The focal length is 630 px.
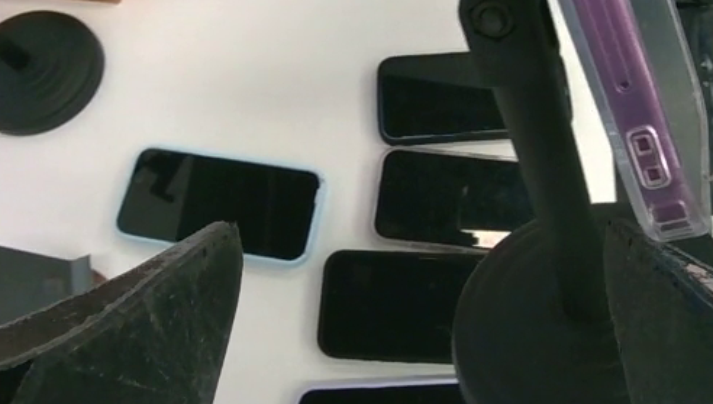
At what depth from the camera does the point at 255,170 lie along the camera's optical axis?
48.5 centimetres

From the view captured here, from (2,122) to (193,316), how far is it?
479 mm

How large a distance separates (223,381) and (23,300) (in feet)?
0.440

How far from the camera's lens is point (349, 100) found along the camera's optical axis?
0.503 metres

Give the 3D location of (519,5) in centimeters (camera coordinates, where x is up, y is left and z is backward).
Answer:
(4.3, -3.6, -13.1)

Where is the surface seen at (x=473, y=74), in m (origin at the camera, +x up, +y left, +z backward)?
(0.102, -0.093, -0.488)

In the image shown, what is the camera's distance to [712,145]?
452 mm

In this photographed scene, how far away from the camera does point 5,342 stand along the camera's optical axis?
8.8cm

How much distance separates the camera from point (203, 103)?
51.9 centimetres

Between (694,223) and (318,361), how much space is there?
1.177 ft

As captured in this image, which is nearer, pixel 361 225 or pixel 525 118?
pixel 525 118

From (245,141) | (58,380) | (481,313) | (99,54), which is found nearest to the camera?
(58,380)

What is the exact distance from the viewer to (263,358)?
0.450 m

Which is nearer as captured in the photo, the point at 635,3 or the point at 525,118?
the point at 635,3

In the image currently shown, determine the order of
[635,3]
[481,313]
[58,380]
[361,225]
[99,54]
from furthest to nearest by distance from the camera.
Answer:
[99,54]
[361,225]
[481,313]
[635,3]
[58,380]

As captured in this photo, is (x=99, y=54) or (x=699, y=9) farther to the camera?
(x=99, y=54)

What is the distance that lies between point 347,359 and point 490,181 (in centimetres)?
16.3

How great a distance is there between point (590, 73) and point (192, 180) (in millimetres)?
418

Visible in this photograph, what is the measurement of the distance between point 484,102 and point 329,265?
0.173 m

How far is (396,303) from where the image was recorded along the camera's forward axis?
17.35 inches

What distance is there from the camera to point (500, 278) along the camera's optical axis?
0.247 metres

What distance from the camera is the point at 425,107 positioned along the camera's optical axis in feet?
1.589

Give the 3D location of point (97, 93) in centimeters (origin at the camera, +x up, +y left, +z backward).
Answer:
(9.0, 21.1, -53.5)
